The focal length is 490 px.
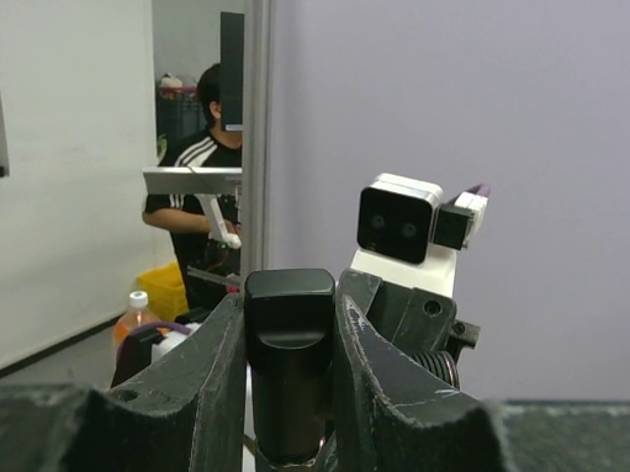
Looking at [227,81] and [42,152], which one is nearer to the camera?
[227,81]

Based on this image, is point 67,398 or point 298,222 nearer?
point 67,398

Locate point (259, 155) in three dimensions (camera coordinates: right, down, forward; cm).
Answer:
(-8.1, -11.6, 70.2)

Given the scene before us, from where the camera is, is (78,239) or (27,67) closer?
(27,67)

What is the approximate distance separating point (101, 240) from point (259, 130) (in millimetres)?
2287

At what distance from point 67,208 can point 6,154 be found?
40.0 cm

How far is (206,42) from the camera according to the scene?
3.286 metres

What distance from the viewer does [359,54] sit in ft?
2.048

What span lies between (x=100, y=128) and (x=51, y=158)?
32.9cm

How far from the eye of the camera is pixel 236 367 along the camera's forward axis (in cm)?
9.7

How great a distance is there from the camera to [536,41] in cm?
53.0

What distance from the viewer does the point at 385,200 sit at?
0.270 meters

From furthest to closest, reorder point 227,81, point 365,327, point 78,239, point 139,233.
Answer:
point 139,233
point 78,239
point 227,81
point 365,327

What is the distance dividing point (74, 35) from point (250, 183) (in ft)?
7.162

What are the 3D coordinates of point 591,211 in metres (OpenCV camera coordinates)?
(0.303, -0.027, 0.540)

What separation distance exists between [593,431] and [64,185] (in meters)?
2.748

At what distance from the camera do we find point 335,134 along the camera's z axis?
662 millimetres

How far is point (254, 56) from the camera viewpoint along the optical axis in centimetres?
67.4

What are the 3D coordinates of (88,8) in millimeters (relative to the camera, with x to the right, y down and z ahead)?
(-1146, -1153, 2406)

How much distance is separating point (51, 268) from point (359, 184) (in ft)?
7.505

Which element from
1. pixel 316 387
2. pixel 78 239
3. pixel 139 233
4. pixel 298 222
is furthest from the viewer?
pixel 139 233

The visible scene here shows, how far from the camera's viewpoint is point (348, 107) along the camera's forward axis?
25.44 inches

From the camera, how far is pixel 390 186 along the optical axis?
0.274 metres
